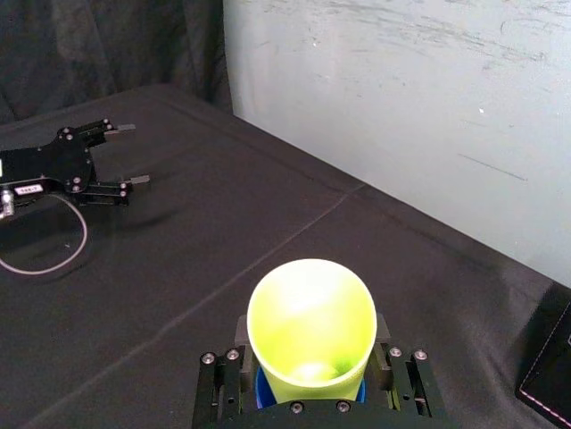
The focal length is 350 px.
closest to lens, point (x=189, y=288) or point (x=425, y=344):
point (x=425, y=344)
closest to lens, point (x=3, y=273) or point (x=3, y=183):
point (x=3, y=183)
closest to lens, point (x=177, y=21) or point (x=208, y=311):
point (x=208, y=311)
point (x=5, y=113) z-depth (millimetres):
657
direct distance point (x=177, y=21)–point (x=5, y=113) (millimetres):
401
